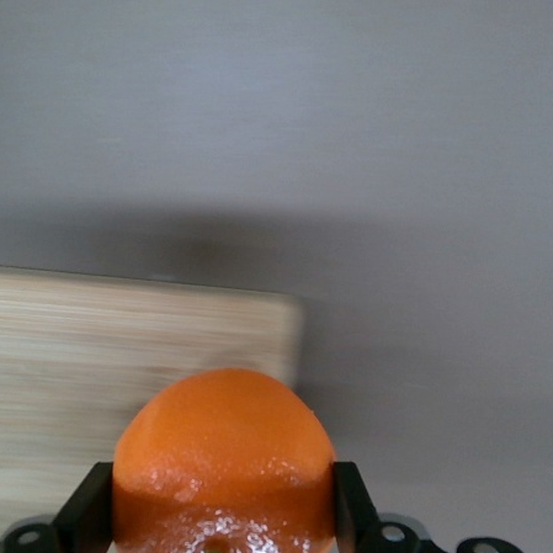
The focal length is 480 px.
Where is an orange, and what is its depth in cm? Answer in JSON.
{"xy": [222, 495], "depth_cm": 12.9}
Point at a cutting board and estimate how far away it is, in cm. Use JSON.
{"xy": [3, 378], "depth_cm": 20.3}
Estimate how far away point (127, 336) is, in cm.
20.3
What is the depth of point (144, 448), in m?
0.138
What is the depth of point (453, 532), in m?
0.265
